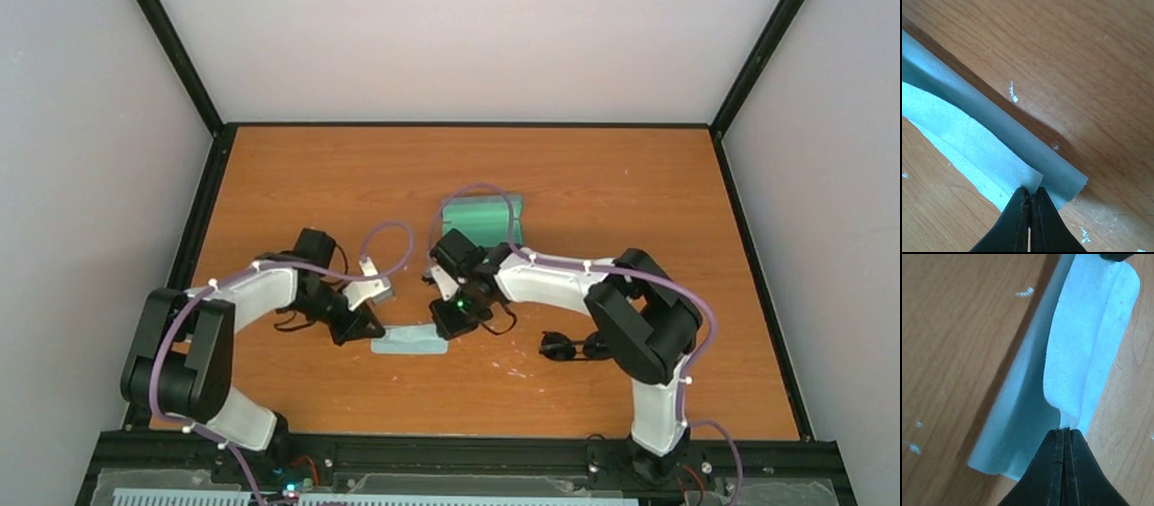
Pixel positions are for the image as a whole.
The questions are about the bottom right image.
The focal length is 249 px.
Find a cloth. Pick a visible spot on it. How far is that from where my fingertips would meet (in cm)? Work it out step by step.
Where the fingertips would meet: pixel (1063, 445), depth ~ 9.5 cm
Cloth: pixel (1082, 347), depth ~ 12.6 cm
Forward = object depth - fingertip depth = 12.6 - 9.5 = 3.1 cm
Right of the fingertips ~ 1.0 cm
Down from the fingertips ~ -3.9 cm
Total distance = sqrt(forward**2 + right**2 + down**2) = sqrt(3.1**2 + 1.0**2 + (-3.9)**2) = 5.1 cm
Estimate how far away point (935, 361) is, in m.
0.111
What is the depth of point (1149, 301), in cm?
16.2
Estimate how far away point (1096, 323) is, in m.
0.134
